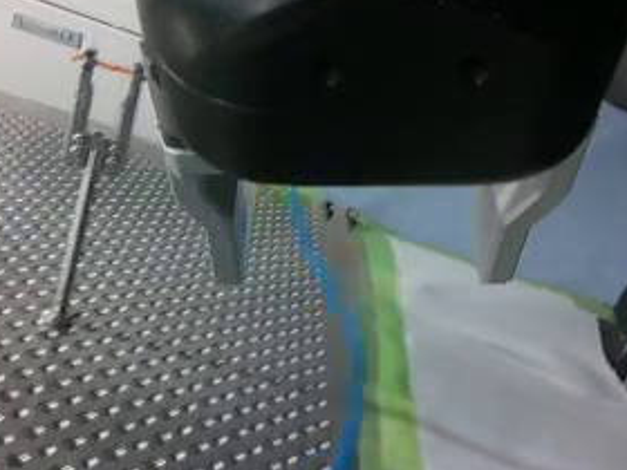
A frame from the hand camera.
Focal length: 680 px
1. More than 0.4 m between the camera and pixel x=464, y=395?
yes
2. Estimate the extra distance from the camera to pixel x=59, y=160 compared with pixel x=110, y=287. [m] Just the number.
0.169
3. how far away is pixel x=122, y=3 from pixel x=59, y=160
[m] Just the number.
0.761
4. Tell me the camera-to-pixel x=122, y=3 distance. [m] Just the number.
1.295
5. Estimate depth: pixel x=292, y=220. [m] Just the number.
0.714
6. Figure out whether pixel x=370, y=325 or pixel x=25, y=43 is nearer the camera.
pixel x=370, y=325
